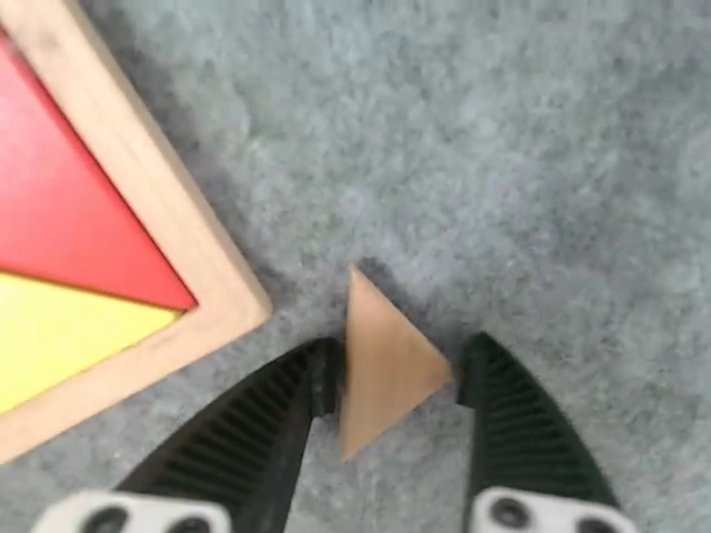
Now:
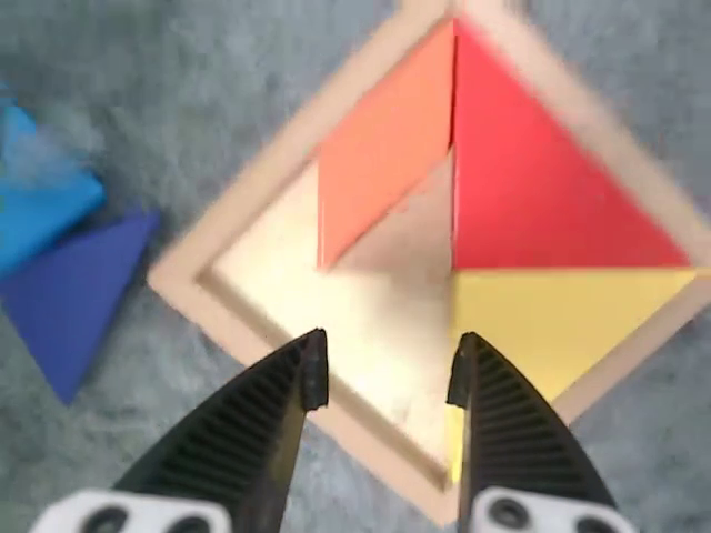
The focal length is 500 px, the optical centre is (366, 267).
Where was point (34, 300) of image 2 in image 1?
out of view
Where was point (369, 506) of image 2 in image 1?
out of view
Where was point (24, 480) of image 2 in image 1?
out of view
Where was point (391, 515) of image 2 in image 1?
out of view
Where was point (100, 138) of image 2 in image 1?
out of view
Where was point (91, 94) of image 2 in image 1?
out of view
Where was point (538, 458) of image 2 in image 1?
on the gripper
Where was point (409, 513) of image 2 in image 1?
out of view
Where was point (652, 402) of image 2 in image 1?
hidden
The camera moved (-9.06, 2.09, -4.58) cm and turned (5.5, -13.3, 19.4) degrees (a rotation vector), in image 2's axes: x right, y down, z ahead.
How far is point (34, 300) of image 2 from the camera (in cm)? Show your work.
In image 1: out of view, so can't triangulate
Depth by eye ≈ 14.5 cm
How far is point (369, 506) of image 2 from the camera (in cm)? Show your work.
In image 1: out of view, so can't triangulate
Depth by eye ≈ 16.9 cm
